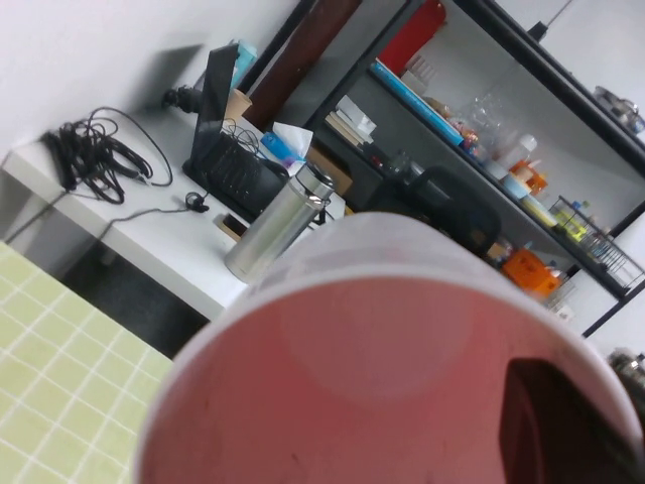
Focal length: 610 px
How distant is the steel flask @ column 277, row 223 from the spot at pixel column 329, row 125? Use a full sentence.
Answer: Between the spot at pixel column 329, row 125 and the steel flask @ column 277, row 223, the distance is 1.44 m.
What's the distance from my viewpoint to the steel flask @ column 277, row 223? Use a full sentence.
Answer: Looking through the camera, the steel flask @ column 277, row 223 is about 1.23 m away.
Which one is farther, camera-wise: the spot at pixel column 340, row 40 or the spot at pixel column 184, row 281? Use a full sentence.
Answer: Comparing the spot at pixel column 340, row 40 with the spot at pixel column 184, row 281, the object at greater depth is the spot at pixel column 340, row 40.
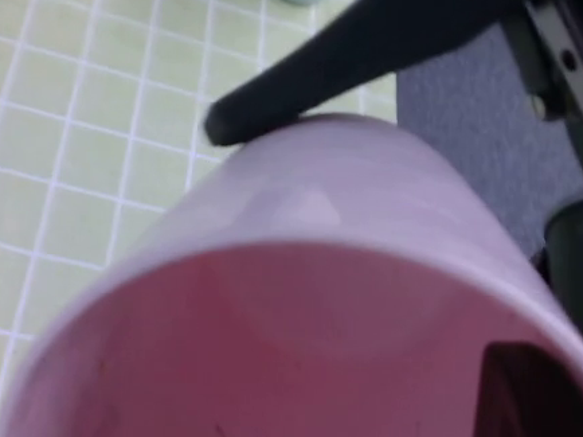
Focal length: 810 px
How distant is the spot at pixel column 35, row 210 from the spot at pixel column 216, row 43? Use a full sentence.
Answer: Between the spot at pixel column 216, row 43 and the spot at pixel column 35, row 210, the distance is 0.21 m.
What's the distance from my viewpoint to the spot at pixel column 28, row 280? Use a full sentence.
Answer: Looking through the camera, the spot at pixel column 28, row 280 is about 0.45 m away.
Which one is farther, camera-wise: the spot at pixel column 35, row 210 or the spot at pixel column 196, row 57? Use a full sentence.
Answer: Comparing the spot at pixel column 35, row 210 with the spot at pixel column 196, row 57, the object at greater depth is the spot at pixel column 196, row 57.
